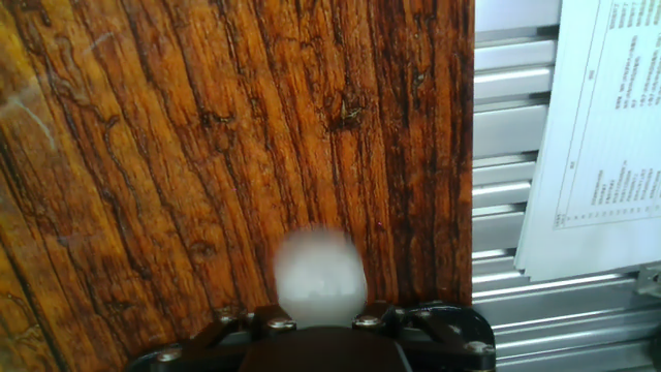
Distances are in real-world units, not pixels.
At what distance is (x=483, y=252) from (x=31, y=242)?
1.009 ft

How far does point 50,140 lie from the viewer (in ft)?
0.877

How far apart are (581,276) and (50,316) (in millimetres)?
397

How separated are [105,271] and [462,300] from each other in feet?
0.852

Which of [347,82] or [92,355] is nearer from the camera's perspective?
[347,82]

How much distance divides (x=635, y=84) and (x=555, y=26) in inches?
2.69

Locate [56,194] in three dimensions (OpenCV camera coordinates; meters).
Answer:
(-0.168, 0.008, 0.285)

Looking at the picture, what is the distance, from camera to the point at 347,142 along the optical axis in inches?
11.26

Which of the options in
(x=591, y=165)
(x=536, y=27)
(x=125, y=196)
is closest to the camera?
(x=536, y=27)

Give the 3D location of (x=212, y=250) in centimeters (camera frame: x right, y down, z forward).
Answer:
(-8.2, 4.7, 31.6)

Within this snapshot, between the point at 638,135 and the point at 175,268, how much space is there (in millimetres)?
319

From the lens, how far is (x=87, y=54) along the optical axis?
246 millimetres

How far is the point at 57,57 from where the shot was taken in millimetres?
245

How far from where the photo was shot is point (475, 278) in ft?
1.169

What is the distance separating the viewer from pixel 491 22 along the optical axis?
0.259 m

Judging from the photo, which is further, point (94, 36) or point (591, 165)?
point (591, 165)

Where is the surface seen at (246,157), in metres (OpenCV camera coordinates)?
(-0.053, -0.015, 0.285)

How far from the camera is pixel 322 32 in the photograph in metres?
0.252

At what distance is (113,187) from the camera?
0.286 meters

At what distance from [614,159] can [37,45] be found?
0.350 meters

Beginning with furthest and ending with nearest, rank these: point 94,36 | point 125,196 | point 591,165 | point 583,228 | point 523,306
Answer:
point 523,306
point 583,228
point 591,165
point 125,196
point 94,36

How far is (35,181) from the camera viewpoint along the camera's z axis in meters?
0.279

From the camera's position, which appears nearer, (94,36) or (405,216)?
(94,36)
